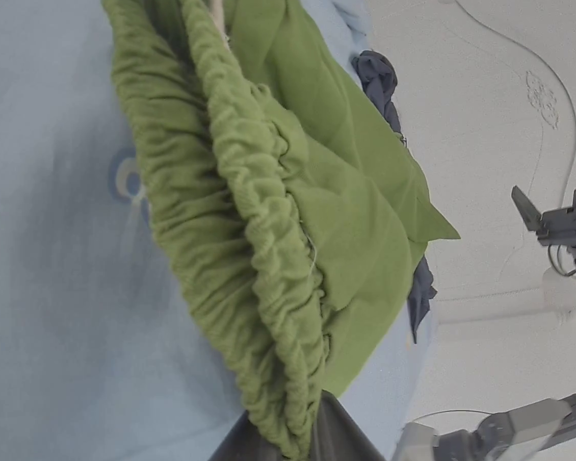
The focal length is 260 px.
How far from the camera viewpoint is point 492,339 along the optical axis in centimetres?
63.3

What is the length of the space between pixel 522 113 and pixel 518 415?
88.3 cm

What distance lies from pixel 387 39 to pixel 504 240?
940 millimetres

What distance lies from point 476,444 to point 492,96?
99.9 cm

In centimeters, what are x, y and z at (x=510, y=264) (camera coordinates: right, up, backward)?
(67.9, -9.1, -65.1)

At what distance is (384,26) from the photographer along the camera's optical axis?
983 mm

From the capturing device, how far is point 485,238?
2.306 ft

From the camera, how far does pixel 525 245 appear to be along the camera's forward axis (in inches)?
24.79

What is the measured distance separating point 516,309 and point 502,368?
18.7 centimetres

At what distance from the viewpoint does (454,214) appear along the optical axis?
766 mm

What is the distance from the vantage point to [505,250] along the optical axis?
26.10 inches

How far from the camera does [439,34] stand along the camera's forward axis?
0.837 meters

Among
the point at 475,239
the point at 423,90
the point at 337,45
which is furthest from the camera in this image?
the point at 423,90

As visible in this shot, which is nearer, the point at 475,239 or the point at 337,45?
the point at 337,45

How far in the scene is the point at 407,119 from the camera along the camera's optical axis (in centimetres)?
89.5

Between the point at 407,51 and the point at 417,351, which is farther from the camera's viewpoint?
the point at 407,51

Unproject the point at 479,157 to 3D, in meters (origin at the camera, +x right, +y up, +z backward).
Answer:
(0.619, 0.248, -0.733)

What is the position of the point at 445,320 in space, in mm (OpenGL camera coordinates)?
(510, -284, -744)

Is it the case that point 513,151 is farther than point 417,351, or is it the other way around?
point 513,151

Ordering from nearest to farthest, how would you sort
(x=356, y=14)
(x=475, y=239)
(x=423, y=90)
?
(x=356, y=14) → (x=475, y=239) → (x=423, y=90)

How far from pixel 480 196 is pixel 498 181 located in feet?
0.252

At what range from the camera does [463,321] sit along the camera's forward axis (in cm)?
71.2

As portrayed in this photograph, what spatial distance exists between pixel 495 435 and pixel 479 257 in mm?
568
